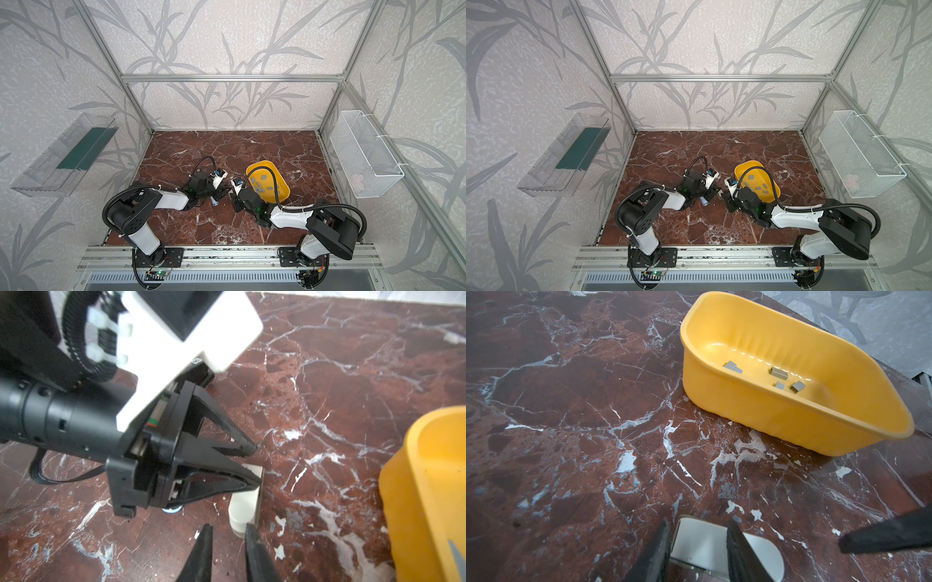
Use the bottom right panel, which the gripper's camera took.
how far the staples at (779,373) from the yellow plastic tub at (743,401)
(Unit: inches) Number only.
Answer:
5.6
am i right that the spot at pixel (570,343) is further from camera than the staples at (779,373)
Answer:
nope
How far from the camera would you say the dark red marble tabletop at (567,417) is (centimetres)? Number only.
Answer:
15.5
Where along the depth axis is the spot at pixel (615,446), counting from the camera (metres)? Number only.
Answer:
0.151
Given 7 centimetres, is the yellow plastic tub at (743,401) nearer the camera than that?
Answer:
nope
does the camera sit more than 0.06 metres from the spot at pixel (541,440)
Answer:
yep
